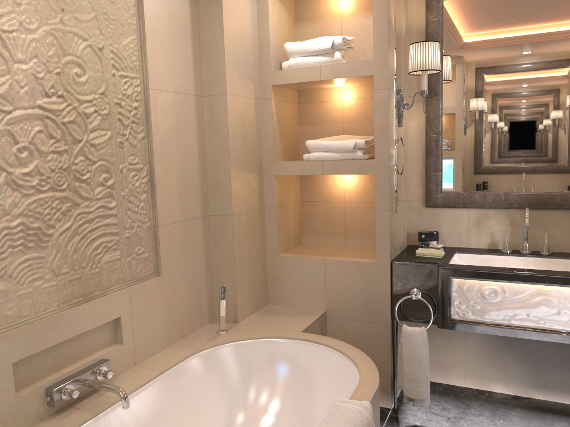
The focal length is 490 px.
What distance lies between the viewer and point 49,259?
1828 mm

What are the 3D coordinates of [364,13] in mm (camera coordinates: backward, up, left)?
(-2950, 1199, -474)

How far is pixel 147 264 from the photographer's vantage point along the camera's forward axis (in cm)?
231

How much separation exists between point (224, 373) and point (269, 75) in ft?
5.44

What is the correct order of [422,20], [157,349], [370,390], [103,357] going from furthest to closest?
[422,20] > [157,349] > [103,357] > [370,390]

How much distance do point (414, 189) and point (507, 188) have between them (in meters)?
0.53

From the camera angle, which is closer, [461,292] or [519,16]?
[461,292]

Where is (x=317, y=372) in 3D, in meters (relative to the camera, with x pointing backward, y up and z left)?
(-2.40, -0.78, -0.16)

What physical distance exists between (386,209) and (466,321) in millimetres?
702

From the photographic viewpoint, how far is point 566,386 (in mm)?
2774

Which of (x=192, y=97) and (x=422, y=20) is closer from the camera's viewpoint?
(x=192, y=97)

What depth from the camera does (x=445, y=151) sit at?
2.95m

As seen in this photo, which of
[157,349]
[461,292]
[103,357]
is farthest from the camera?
[461,292]

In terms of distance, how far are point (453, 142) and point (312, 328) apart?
137 centimetres

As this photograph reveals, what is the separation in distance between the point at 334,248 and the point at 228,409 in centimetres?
122

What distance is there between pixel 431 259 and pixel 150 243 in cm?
148

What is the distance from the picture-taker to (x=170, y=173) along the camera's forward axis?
7.90ft

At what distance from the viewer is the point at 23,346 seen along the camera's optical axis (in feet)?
5.60

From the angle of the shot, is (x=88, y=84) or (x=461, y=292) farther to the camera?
(x=461, y=292)

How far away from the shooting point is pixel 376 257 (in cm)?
272

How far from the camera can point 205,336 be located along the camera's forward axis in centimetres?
255

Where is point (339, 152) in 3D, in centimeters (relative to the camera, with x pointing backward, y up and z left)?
(-279, 34, -31)

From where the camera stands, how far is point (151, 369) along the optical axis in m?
2.17
